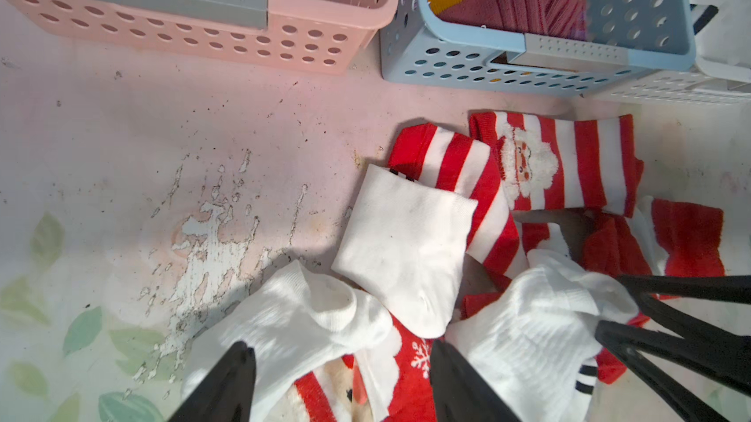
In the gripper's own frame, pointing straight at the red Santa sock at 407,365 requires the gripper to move down.
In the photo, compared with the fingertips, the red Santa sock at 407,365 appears lower.
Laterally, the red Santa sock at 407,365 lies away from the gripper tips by 4.1cm to the right.
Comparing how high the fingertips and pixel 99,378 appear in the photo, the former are higher.
